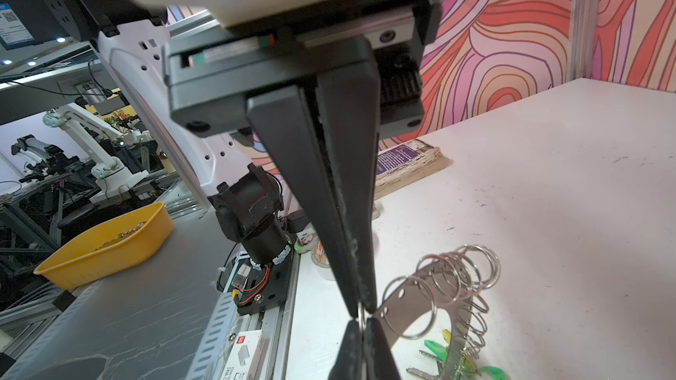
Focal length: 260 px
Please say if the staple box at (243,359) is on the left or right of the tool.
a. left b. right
a
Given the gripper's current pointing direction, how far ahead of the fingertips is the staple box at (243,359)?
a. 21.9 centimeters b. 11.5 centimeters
b
